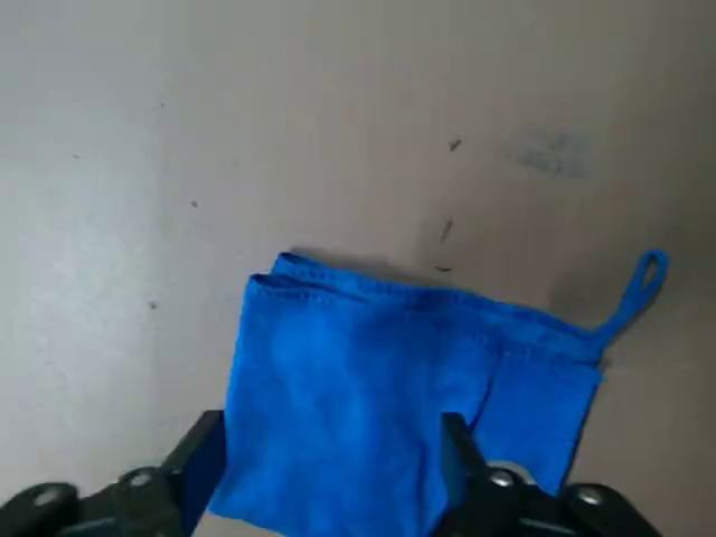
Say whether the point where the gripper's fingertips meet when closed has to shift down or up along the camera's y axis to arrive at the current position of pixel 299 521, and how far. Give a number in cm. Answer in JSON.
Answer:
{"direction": "down", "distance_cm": 7.4}

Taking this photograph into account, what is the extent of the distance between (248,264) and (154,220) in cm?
4.9

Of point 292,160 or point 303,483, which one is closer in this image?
point 292,160

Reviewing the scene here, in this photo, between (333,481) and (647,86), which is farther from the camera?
(333,481)

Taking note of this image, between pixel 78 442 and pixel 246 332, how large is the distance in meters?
0.122

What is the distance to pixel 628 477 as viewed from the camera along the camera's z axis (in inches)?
8.51

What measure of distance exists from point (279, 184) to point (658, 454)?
0.743 feet

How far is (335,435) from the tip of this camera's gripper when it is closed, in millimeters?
58

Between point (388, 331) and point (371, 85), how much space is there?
10.8 centimetres

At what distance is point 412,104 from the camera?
18.6cm

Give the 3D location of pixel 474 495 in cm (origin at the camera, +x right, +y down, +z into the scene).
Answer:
(2.5, 5.0, 9.5)

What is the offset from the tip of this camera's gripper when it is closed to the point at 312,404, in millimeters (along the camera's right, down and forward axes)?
(-14, 9, 51)

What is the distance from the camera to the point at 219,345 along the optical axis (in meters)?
0.215

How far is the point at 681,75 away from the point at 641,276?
8.5 cm

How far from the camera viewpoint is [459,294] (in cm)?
19.9

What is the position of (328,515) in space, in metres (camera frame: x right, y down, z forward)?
(-0.016, 0.123, 0.217)

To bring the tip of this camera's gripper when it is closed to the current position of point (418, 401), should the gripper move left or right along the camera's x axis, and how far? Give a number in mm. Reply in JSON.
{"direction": "right", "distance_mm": 36}

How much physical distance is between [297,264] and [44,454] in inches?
7.18

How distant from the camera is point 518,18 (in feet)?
0.579

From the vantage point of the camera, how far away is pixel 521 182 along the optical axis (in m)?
0.190

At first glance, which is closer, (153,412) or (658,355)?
(658,355)

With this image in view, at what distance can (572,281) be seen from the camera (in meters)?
0.197

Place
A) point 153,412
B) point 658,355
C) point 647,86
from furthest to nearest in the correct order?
point 153,412
point 658,355
point 647,86

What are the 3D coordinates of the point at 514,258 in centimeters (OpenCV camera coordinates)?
(7.0, -0.5, 19.7)

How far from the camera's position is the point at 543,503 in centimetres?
9.8

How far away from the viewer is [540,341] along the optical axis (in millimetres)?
200

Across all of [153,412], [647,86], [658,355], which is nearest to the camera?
[647,86]
